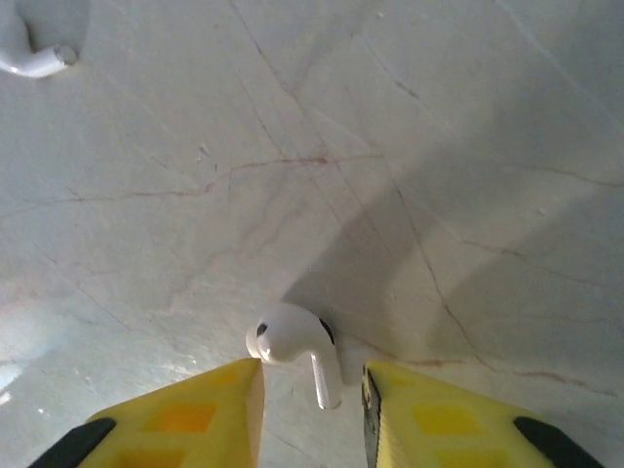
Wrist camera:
Along the gripper's pointing direction, the white earbud at column 289, row 331 lies ahead of the fingertips by 0.008 m.
Taken left-right from the claw, the white earbud at column 289, row 331 is located 0.006 m to the left.
